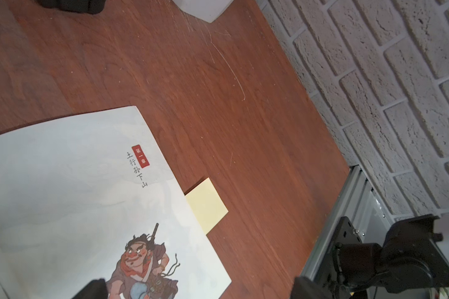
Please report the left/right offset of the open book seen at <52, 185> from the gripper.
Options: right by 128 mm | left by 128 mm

left by 128 mm

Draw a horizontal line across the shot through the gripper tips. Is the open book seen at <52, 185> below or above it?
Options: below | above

above

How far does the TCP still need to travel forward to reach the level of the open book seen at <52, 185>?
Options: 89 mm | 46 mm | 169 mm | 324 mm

89 mm

